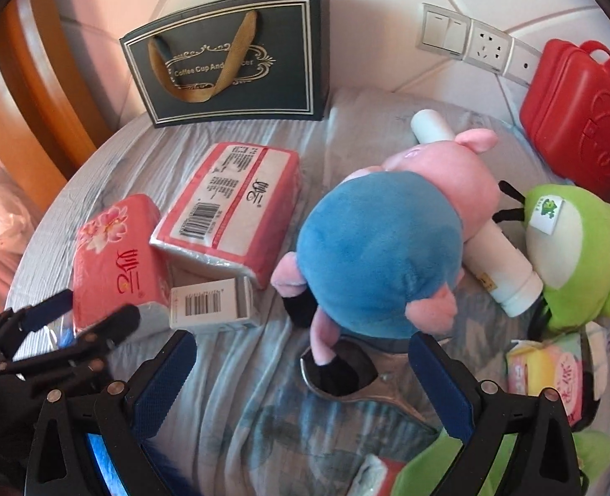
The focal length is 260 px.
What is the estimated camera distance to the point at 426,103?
34.2cm

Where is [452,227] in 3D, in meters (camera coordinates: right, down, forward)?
(0.080, -0.012, 0.123)

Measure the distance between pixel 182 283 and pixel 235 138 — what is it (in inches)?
7.67

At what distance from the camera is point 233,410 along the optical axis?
14.3 cm

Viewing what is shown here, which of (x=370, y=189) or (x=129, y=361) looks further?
(x=129, y=361)

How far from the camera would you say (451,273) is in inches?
4.37

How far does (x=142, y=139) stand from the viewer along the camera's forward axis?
1.066 feet

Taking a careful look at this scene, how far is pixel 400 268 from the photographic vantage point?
0.10 meters

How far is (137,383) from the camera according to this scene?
6.2cm

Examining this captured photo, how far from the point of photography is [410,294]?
101 mm

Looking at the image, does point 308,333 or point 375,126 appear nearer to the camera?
point 308,333

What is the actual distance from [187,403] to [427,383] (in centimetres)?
15.7

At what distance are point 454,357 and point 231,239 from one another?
18.0 centimetres

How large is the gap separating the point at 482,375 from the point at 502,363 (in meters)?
0.02

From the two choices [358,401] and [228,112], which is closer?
[358,401]

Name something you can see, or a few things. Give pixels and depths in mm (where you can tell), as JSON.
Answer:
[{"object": "metal-rimmed hand mirror", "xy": [385, 388]}, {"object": "blue-bodied pig plush", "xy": [385, 239], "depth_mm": 110}]

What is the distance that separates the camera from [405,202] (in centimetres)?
12.1

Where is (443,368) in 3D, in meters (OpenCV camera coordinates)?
(0.049, 0.042, 0.074)
